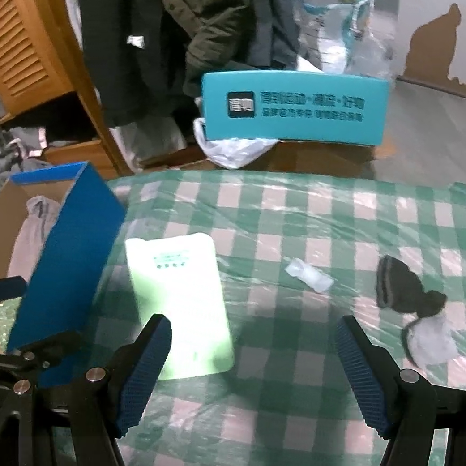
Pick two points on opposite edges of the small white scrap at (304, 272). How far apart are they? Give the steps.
Physical size ≈ 5.3 cm
Edges: (290, 263), (329, 288)
Apparent size = √((329 − 290)² + (288 − 263)²) = 46 px
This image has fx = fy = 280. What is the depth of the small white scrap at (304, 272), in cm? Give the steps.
Depth = focal length × physical size / apparent size = 280 × 5.3 / 46 = 32.3 cm
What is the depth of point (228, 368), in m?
0.269
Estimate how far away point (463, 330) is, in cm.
25.1
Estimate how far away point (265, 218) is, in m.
0.349
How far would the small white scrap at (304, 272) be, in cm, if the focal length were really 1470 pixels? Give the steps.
Depth = focal length × physical size / apparent size = 1470 × 5.3 / 46 = 169.4 cm
